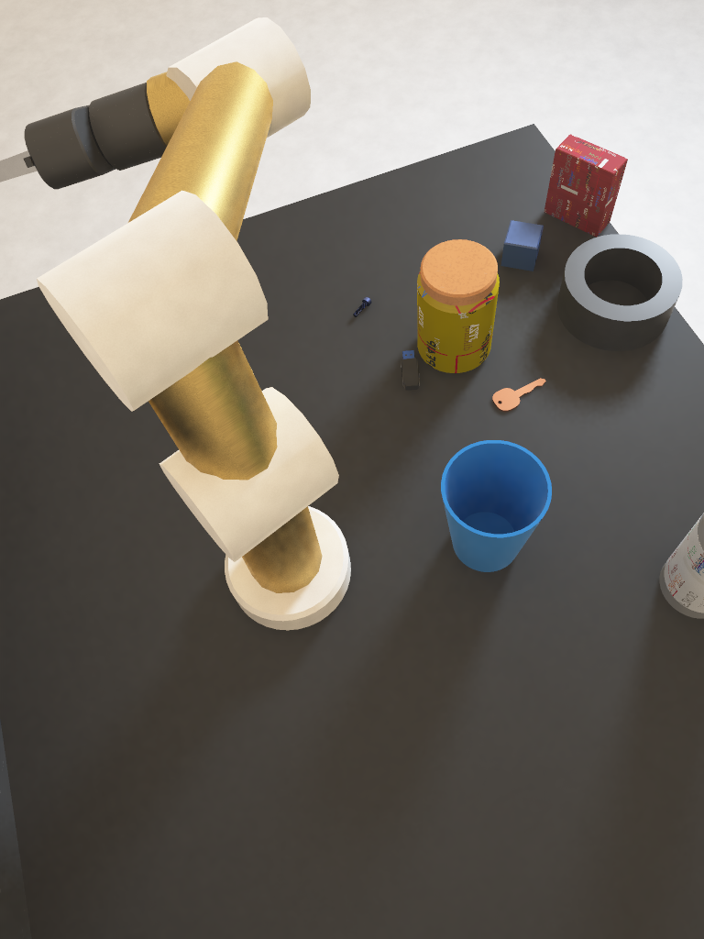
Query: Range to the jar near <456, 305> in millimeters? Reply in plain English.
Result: Measured from the camera, the jar near <456, 305> is 695 millimeters away.
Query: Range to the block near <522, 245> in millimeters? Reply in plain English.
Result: Measured from the camera, the block near <522, 245> is 817 millimeters away.
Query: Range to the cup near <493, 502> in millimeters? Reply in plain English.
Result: Measured from the camera, the cup near <493, 502> is 693 millimeters away.
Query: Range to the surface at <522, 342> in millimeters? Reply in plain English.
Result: Measured from the camera, the surface at <522, 342> is 801 millimeters away.
